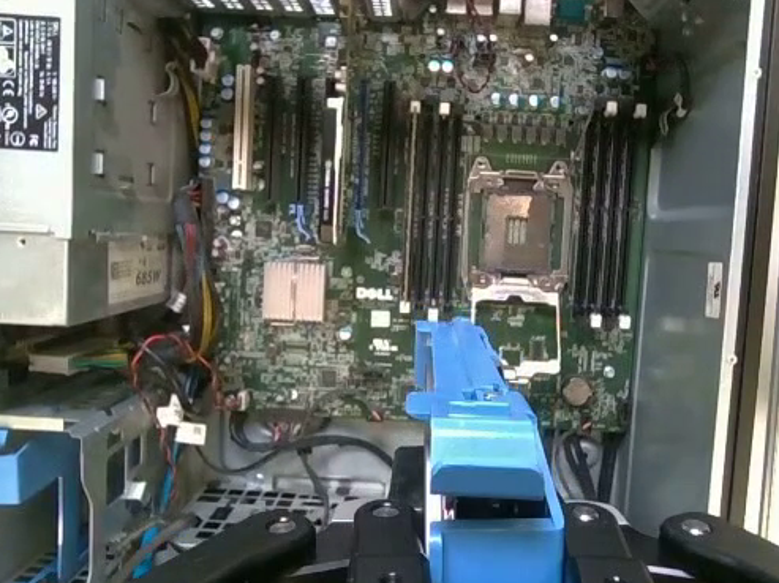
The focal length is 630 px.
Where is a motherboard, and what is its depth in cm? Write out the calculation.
Position in the image: (436, 168)
Edges: (212, 209), (640, 223)
Size in pixels = sqrt((640 - 212)^2 + (223 - 209)^2) = 428 px
Real size ≈ 30.8 cm
Depth = focal length * real size / size in pixels = 630 * 30.8 / 428 = 45.3 cm
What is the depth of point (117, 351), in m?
0.404
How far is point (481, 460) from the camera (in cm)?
11.1
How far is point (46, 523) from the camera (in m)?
0.414
